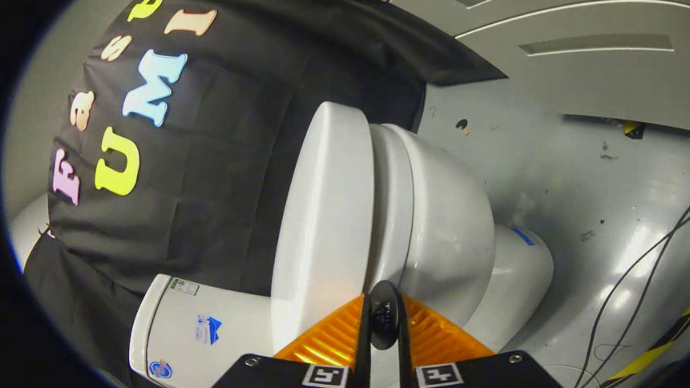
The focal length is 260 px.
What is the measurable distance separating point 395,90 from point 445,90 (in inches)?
9.52

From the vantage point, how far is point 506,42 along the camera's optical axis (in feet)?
0.750

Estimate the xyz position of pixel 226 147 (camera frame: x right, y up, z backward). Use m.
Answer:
(-0.509, 0.211, -0.992)

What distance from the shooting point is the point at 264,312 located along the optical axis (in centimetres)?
47.9

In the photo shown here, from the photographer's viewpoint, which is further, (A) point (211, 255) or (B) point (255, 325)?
(A) point (211, 255)

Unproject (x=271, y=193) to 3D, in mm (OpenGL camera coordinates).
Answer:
(-324, -1, -1099)

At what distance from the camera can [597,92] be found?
0.198 m

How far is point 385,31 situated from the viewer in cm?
73.4

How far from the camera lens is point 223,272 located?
112.1 cm

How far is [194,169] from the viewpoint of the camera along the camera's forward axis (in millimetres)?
974

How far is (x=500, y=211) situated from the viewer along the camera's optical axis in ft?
1.903

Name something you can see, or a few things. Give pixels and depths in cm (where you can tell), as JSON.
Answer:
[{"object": "grey floor", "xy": [575, 170], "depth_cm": 39.6}, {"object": "toilet lid", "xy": [320, 226]}]

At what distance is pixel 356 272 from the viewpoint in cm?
14.7

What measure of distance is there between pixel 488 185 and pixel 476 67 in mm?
494

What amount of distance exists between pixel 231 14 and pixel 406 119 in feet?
3.421

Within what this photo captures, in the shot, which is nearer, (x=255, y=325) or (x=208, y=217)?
(x=255, y=325)

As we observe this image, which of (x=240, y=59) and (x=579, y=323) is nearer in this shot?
(x=579, y=323)

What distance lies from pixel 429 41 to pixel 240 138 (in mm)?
850
